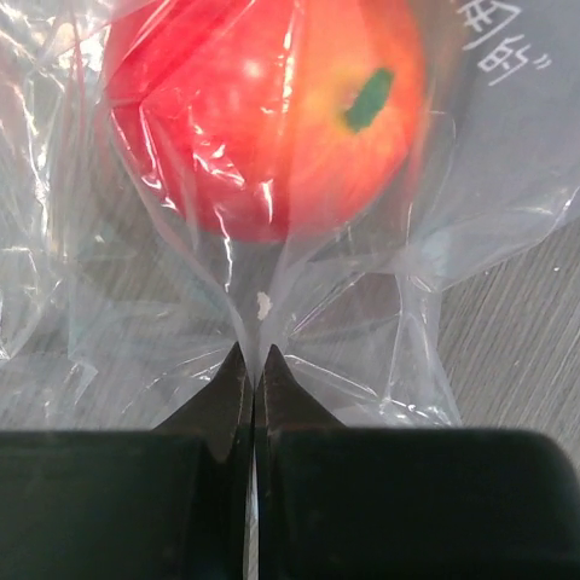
Prompt: I need the approach-axis distance from the fingertips to the apple. In mm, please. Number only.
Response: 70

Prompt: How far across, left or right, is the apple from the jaws in mm?
Response: 3 to the right

